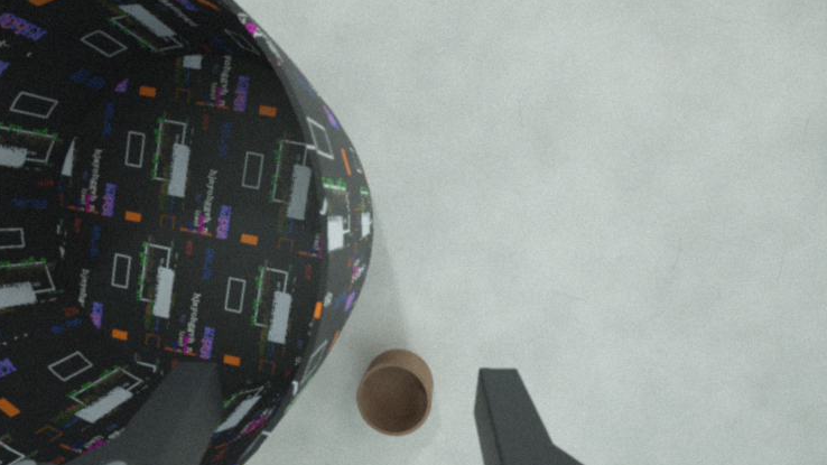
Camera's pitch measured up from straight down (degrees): 6°
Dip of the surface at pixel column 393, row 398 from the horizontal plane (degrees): 0°
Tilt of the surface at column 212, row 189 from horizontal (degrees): 0°
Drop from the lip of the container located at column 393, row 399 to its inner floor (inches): 0.7 inches
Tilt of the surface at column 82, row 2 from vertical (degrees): 3°
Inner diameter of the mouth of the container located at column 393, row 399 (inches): 1.2 inches
